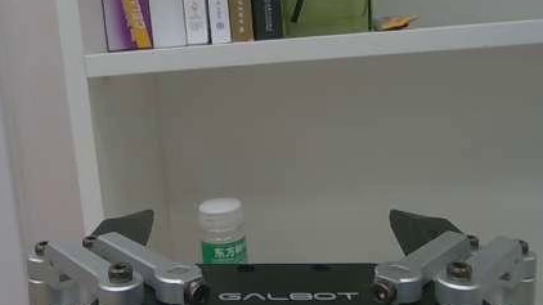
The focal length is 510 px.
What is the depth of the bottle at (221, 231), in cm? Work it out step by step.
Physical size ≈ 3.5 cm
Endpoints: (202, 233), (242, 229)
Apparent size = sqrt((242 - 202)^2 + (233 - 229)^2) = 40 px
Depth = focal length * physical size / apparent size = 510 * 3.5 / 40 = 44.6 cm
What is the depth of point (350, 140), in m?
0.65
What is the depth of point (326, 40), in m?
0.40
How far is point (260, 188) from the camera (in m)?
0.66
